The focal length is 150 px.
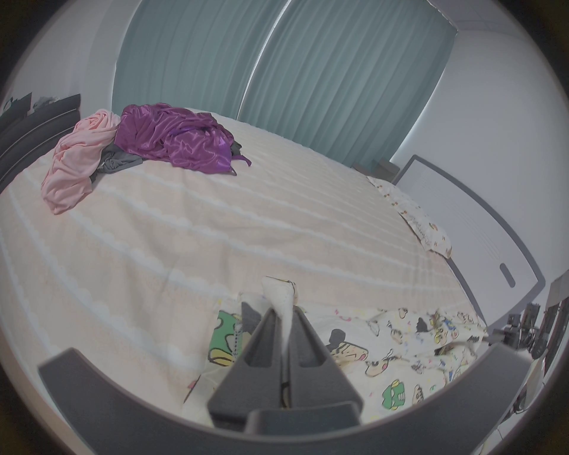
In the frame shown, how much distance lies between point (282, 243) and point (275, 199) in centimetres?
13.5

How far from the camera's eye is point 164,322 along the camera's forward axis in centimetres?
11.0

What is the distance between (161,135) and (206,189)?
18.2 cm

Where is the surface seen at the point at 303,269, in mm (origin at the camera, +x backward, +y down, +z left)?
(-228, 64, -31)

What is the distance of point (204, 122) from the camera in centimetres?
32.4

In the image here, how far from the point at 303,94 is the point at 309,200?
4.177ft

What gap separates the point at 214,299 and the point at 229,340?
55 mm

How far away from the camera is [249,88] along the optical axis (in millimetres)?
1020

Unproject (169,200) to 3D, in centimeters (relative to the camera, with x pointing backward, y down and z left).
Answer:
(-21.9, -4.4, 19.2)

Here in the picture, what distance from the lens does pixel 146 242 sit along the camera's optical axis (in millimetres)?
157

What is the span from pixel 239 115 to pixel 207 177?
1261 millimetres

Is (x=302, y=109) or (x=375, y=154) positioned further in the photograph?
(x=375, y=154)

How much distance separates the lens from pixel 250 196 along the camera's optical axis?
31.7cm

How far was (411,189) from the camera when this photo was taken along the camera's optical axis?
1066mm

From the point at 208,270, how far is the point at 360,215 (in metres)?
0.481

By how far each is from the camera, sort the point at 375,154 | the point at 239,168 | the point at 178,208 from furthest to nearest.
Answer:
1. the point at 375,154
2. the point at 239,168
3. the point at 178,208

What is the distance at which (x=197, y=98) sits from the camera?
3.318ft

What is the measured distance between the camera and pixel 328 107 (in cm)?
114.8

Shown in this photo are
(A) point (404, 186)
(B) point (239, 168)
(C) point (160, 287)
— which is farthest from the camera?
(A) point (404, 186)

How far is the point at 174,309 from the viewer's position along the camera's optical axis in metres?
0.124

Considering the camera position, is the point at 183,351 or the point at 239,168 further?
the point at 239,168

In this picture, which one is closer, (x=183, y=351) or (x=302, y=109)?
(x=183, y=351)

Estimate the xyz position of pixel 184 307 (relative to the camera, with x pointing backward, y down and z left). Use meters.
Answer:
(-0.130, 0.083, 0.102)
